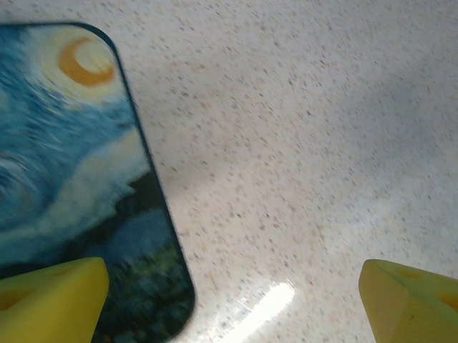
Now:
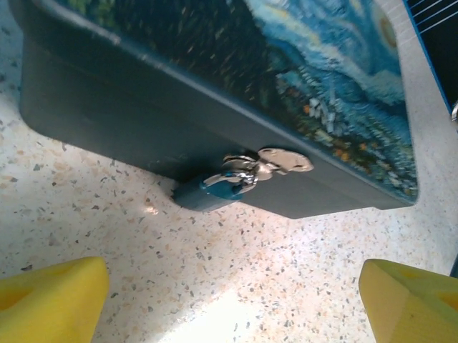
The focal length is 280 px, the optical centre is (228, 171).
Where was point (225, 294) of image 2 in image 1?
out of view
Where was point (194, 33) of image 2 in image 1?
out of view
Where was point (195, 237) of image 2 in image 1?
out of view
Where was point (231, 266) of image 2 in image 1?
out of view
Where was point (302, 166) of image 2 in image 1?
out of view
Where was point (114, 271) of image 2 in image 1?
out of view
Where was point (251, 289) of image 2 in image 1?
out of view
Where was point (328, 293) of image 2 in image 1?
out of view
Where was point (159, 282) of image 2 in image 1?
out of view
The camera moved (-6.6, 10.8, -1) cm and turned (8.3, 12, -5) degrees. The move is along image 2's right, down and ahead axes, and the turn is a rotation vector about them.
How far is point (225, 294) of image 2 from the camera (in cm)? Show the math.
Same point in image 1: out of view, so can't triangulate
Depth by eye ~ 14.3 cm
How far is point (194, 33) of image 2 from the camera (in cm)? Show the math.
Same point in image 1: out of view, so can't triangulate
Depth by eye ~ 7.4 cm
